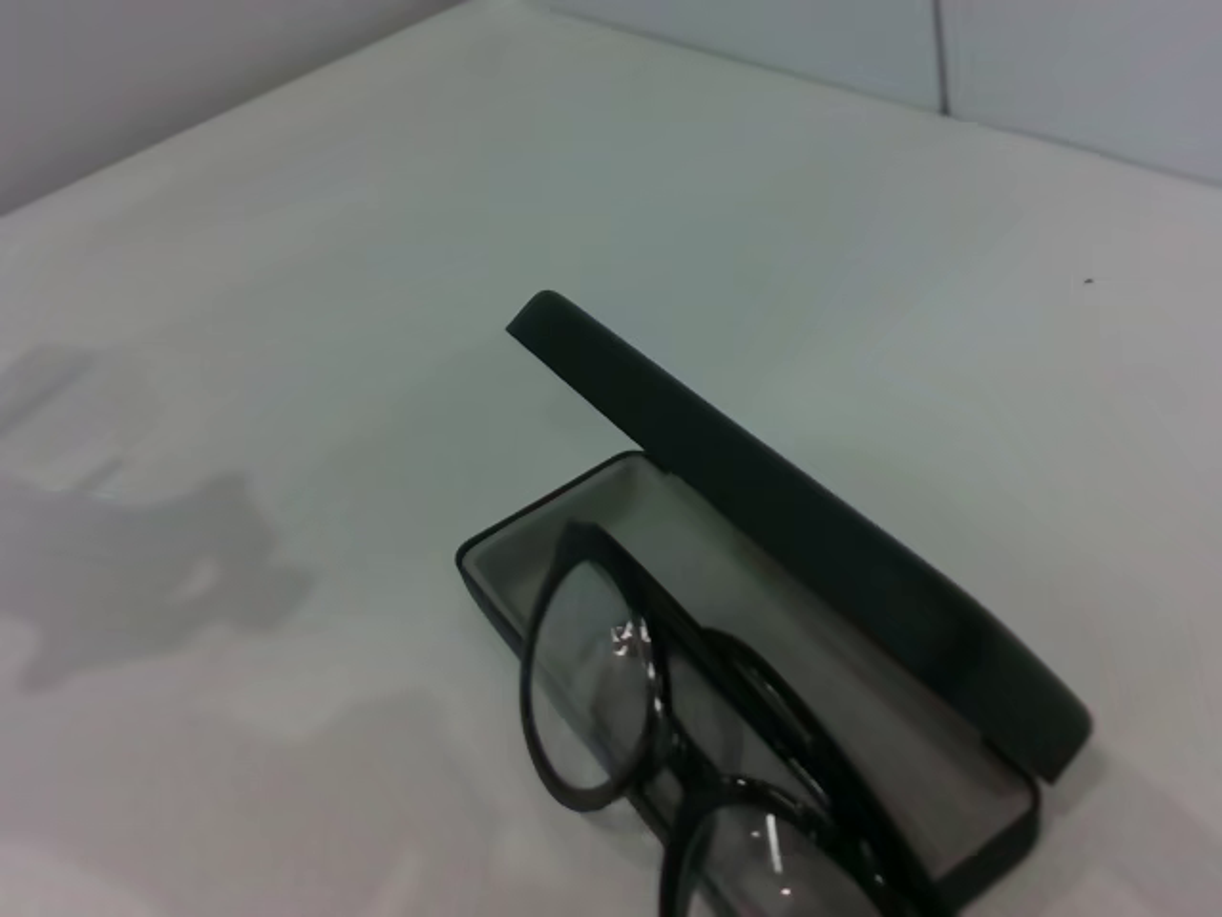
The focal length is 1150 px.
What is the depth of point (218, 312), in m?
0.528
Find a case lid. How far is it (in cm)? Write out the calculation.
Location: (554, 329)
Edges: (536, 296), (1075, 749)
Apparent span = √((1075 - 536)² + (749 - 296)²) = 704 px
Physical span ≈ 16.7 cm
Distance = focal length × physical span / apparent span = 1150 × 16.7 / 704 = 27.3 cm
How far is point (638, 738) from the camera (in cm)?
26.4
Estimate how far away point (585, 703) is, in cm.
28.1
